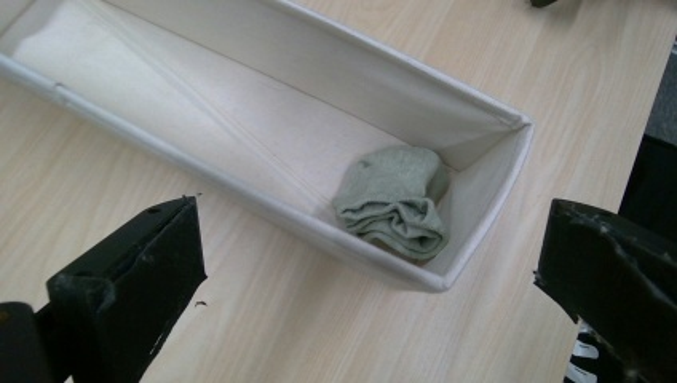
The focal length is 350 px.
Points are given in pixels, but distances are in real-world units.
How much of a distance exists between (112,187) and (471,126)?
269mm

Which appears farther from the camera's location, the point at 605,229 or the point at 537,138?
the point at 537,138

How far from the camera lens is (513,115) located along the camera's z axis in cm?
17.5

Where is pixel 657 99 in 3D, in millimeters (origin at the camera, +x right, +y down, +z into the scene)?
(279, -81, 302)

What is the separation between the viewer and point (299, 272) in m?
0.256

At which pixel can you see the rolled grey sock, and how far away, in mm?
(393, 201), 214 mm

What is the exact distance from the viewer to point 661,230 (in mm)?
293

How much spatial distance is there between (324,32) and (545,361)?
10.43 inches

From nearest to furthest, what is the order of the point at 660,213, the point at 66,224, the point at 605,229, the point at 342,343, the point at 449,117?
the point at 605,229 → the point at 449,117 → the point at 342,343 → the point at 66,224 → the point at 660,213

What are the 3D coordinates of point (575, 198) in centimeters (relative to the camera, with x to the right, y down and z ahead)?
(18.7, 0.5, 27.2)

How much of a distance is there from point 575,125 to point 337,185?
20.6cm

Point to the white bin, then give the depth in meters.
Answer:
(486, 205), 0.168 meters

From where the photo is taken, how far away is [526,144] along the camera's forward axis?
0.169 meters

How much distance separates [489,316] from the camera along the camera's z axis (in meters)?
0.250

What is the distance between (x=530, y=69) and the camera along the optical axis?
30.1cm

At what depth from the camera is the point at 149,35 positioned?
0.298 metres

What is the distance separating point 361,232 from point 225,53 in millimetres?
187

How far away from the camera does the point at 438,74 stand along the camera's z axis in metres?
0.181

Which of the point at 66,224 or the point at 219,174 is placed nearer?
the point at 219,174
